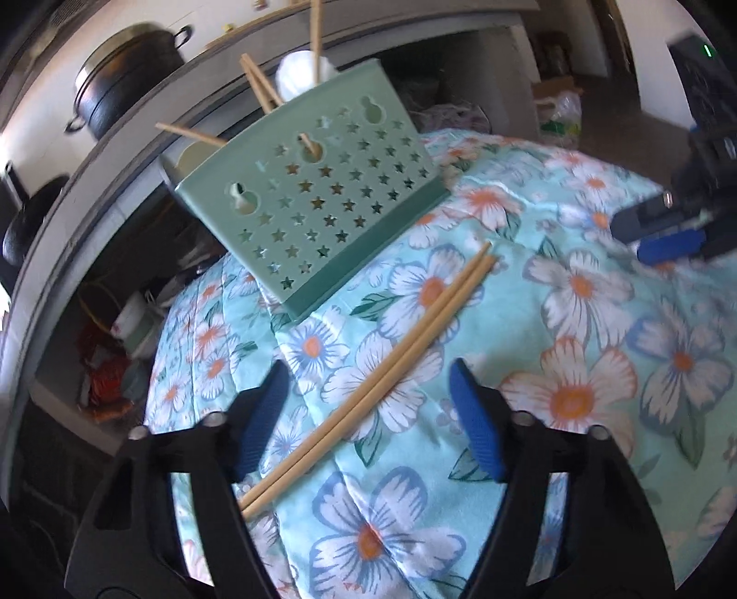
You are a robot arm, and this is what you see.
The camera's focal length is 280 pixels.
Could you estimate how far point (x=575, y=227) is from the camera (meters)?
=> Its depth is about 0.153 m.
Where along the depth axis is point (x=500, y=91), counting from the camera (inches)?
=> The depth is 17.7 in.
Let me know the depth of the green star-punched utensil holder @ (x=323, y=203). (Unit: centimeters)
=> The depth is 19.1 cm.
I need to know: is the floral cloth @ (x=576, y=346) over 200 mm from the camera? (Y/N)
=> N.
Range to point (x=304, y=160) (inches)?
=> About 6.8 in from the camera.
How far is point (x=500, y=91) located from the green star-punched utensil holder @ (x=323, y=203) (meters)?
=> Looks like 0.552 m.
